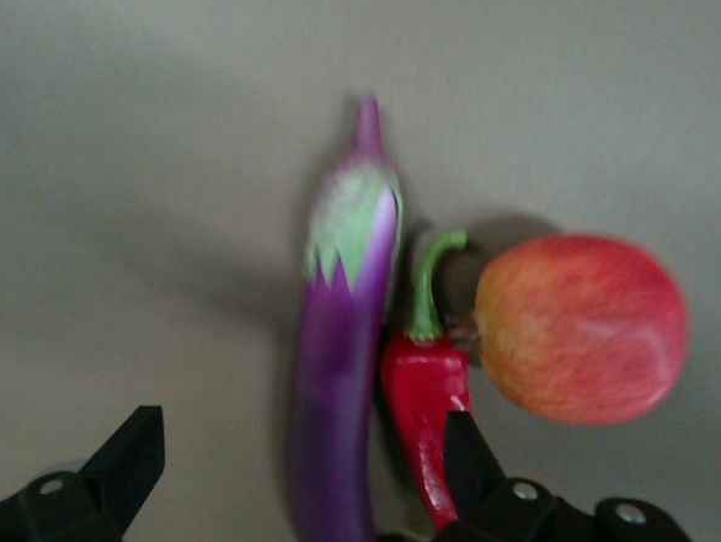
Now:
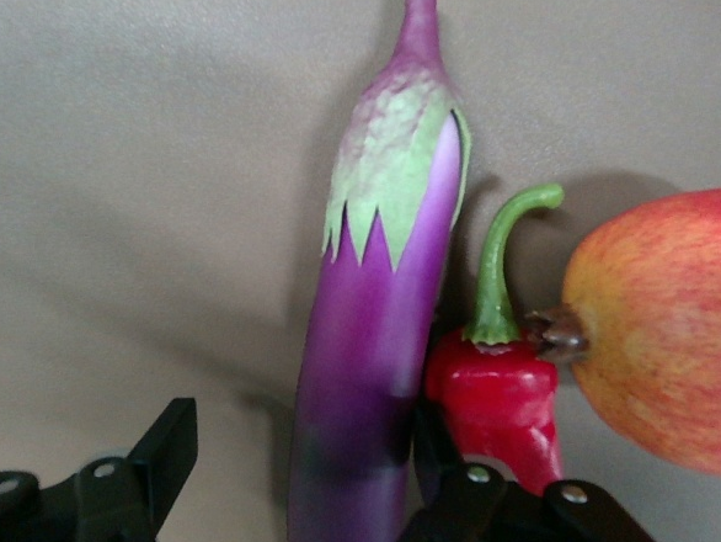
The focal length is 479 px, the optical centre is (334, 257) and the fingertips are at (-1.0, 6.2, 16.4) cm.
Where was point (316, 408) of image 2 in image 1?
[300, 384]
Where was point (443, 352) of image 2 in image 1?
[391, 347]
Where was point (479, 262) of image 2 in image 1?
[416, 282]
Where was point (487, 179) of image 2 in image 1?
[422, 223]
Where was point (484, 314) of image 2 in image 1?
[418, 320]
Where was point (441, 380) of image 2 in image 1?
[389, 365]
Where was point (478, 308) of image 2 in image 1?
[414, 315]
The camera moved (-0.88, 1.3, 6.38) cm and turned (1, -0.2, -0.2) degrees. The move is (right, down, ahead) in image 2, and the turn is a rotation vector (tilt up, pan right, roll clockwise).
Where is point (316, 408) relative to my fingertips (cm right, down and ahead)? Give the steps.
Match in image 1: (300, 384)
Lens distortion: small, but the parallax is too slight for a reliable depth
Depth ≈ 13.6 cm
Right of the camera = (x - centre x) · depth / focal length = (316 - 334) · 13.6 / 479 = -0.5 cm
Down from the camera = (y - centre y) · depth / focal length = (408 - 257) · 13.6 / 479 = 4.3 cm
From the fingertips = (right, down, depth) - fingertips = (-0.5, 4.3, 13.6) - (-1.0, 6.2, 16.4) = (0.5, -1.9, -2.8) cm
Would closing now pinch that exact spot? no
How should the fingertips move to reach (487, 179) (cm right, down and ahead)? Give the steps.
Match in image 1: (422, 223)
Lens distortion: small
With the camera's turn undone = (422, 223) rotated by (-1, 0.2, 0.2) degrees = (424, 232)
Shift in x = 424 - 487 = -63 px
Pixels from centre = 424 - 334 = 90 px
Depth = (focal length · move right - pixels from centre · move ahead) / shift = (479 · (-0.88) - 90 · 6.38) / (-63) = (-421.52 - 574.2) / (-63) = -995.72 / (-63) = 15.8 cm
Right of the camera = (x - centre x) · depth / focal length = (487 - 334) · 15.8 / 479 = 5.0 cm
Down from the camera = (y - centre y) · depth / focal length = (179 - 257) · 15.8 / 479 = -2.6 cm
From the fingertips = (right, down, depth) - fingertips = (5.0, -2.6, 15.8) - (-1.0, 6.2, 16.4) = (6.0, -8.8, -0.6) cm
Would closing now pinch that exact spot? no
